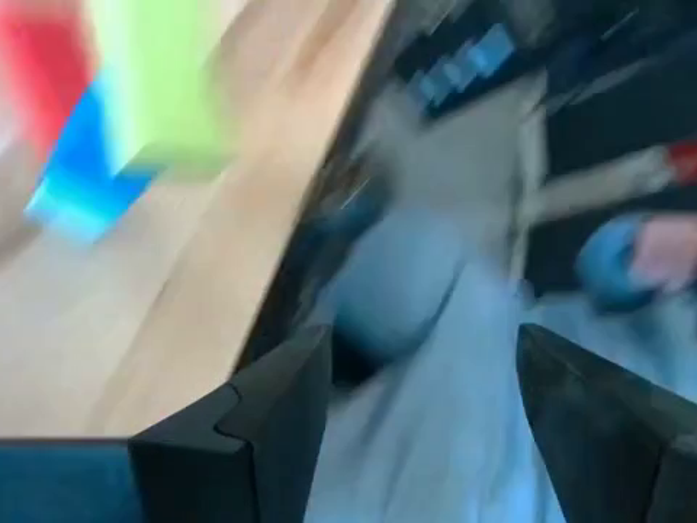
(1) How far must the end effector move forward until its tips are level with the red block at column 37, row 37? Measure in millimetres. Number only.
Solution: 123
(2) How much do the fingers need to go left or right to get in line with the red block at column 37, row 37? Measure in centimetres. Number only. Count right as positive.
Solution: -16.0
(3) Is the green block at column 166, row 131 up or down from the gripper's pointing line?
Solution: up
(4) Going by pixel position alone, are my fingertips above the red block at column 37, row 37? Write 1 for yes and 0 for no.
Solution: 0
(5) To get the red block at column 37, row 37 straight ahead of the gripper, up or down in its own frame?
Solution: up
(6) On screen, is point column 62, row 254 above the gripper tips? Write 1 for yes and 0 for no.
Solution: 1
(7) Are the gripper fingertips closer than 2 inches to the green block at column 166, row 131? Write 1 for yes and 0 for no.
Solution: 0
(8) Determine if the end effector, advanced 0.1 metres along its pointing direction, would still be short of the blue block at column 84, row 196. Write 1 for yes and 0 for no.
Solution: 0
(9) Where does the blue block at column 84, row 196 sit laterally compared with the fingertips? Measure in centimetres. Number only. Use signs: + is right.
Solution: -12.9
